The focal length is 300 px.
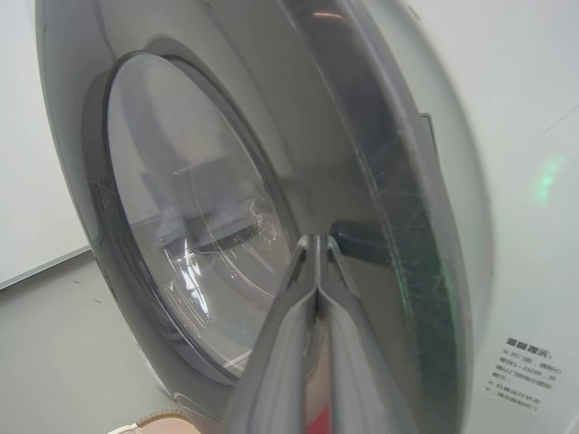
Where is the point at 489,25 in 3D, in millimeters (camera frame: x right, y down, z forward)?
(78, -76, 115)

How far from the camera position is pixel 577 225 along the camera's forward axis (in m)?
0.11

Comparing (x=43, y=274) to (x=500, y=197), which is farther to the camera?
(x=43, y=274)

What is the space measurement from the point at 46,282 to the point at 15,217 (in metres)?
0.27

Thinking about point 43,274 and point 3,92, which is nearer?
point 3,92

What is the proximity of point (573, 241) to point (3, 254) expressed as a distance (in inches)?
45.62

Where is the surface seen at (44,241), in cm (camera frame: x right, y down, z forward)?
(-72.6, 7.3, 88.9)

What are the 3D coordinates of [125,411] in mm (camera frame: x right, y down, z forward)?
(-320, 376, 550)

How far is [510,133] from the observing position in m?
0.12

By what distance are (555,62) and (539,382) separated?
15.3 centimetres

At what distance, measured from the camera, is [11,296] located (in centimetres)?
91.9

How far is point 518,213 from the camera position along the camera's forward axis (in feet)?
0.42

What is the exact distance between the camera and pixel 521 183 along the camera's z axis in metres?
0.12

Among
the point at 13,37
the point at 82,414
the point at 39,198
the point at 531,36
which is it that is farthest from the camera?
the point at 39,198

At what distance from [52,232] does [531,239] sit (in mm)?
1123

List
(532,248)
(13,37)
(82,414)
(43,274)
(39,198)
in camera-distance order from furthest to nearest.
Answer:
(43,274) → (39,198) → (13,37) → (82,414) → (532,248)

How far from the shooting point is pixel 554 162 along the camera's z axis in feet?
0.37

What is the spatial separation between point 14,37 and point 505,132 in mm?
1022

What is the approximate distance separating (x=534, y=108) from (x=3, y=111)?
3.395ft

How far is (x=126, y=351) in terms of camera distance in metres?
0.69

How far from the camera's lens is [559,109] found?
106 mm

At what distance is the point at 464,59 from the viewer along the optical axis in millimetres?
125

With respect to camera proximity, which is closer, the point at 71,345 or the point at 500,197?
the point at 500,197
